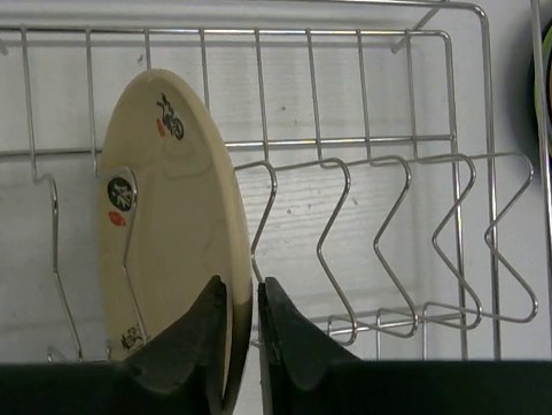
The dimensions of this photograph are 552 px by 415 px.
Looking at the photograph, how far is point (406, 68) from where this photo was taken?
294 millimetres

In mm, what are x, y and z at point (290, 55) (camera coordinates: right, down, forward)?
(9, -91, 274)

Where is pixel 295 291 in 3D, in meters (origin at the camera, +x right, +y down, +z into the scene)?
(0.012, 0.051, 0.273)

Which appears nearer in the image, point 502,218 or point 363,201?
point 363,201

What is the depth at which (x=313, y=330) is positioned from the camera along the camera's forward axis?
0.097 meters

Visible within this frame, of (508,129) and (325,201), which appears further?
(508,129)

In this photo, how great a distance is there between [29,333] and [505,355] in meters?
0.303

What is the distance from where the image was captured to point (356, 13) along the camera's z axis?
0.934 feet

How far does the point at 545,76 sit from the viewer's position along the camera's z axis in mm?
292

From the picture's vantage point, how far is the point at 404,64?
29.3 centimetres

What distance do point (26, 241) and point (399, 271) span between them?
0.732 ft

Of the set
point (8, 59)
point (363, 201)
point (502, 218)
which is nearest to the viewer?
point (8, 59)

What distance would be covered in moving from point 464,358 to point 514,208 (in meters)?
0.106

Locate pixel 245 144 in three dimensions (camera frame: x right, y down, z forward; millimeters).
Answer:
(-18, -37, 266)

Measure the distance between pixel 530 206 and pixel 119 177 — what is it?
271 mm

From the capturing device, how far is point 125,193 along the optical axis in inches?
8.42

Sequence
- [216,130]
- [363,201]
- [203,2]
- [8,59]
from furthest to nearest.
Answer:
[363,201] → [203,2] → [8,59] → [216,130]

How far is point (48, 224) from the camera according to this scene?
0.781 feet

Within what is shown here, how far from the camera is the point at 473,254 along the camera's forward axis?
305mm

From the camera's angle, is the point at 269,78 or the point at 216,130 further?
the point at 269,78

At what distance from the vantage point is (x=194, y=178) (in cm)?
16.5

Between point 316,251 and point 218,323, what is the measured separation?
0.176 meters

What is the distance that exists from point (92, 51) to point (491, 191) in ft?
0.811
